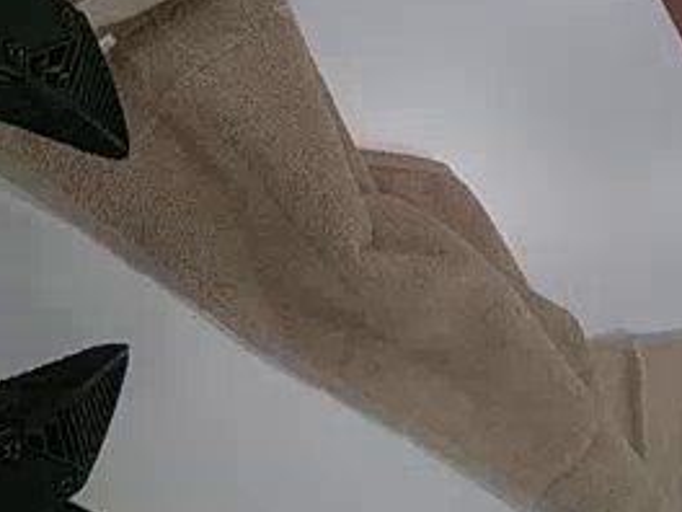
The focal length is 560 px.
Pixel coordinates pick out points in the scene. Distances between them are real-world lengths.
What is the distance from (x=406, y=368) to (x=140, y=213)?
16.6cm

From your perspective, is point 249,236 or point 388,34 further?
point 388,34

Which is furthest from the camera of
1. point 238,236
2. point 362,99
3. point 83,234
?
point 362,99

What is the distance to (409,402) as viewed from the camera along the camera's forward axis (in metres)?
0.319

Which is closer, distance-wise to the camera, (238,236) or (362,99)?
(238,236)

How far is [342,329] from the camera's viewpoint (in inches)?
11.50

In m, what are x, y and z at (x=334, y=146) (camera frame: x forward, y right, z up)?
(0.256, -0.003, 0.050)

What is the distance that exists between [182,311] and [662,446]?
44.1 cm

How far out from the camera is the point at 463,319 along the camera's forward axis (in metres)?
0.307

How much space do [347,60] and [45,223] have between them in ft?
0.596

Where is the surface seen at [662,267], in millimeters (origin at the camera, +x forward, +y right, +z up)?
(512, 293, -11)

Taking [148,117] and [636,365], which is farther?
[636,365]

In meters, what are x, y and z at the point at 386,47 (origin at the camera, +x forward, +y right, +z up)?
(0.331, 0.027, 0.124)

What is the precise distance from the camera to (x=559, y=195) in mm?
425

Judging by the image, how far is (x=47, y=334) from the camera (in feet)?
0.716

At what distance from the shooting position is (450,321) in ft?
0.998

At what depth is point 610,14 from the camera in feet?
1.584

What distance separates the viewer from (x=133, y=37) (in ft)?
0.753

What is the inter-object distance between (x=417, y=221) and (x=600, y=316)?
0.777 feet

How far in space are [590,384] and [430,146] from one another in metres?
0.208

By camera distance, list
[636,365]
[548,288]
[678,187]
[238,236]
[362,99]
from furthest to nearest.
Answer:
[678,187]
[636,365]
[548,288]
[362,99]
[238,236]

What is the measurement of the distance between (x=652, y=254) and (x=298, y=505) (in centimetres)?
39.5

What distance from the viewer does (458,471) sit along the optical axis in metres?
0.346
